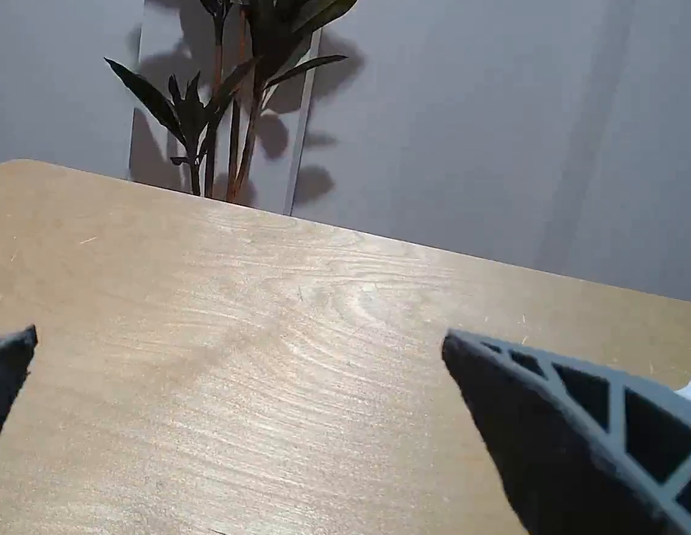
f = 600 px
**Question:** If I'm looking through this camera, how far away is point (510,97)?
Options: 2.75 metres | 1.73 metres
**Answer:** 1.73 metres

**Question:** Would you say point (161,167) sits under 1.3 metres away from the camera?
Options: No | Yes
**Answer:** No

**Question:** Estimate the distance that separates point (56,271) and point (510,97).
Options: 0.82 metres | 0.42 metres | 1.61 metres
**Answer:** 1.61 metres

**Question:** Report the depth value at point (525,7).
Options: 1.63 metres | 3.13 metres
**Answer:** 1.63 metres

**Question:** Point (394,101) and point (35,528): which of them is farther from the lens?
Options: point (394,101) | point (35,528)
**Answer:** point (394,101)

